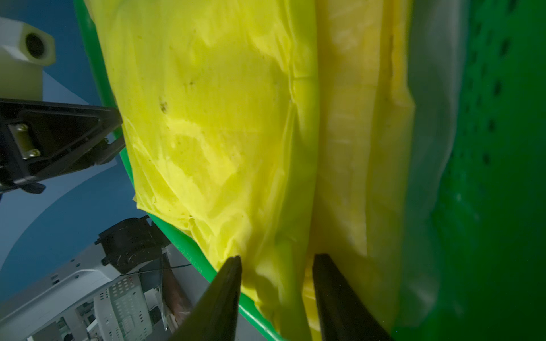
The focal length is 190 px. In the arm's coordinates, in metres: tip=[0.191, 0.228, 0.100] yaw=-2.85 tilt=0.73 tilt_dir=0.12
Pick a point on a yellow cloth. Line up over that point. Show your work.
Yellow cloth: at (211, 65)
Where the gripper would land: (272, 274)
Gap right in the image ≈ -0.039 m
Gap up in the image ≈ 0.090 m
Image right, in the arm's axes = (cos(yaw), sin(yaw)) = (cos(-2.85), sin(-2.85)) = (-0.958, -0.287)
Image up, in the arm's axes = (-sin(yaw), cos(yaw)) = (0.287, -0.958)
Move = gap right * image right + gap up * image up = -0.039 * (-0.958, -0.287) + 0.090 * (0.287, -0.958) = (0.063, -0.075) m
Target = tip + move = (0.191, 0.228) + (0.063, -0.075) = (0.254, 0.153) m
Length of the move = sqrt(0.063^2 + (-0.075)^2) = 0.098 m
Lined up to begin with (within 0.02 m)? 0.098 >= 0.02, so no
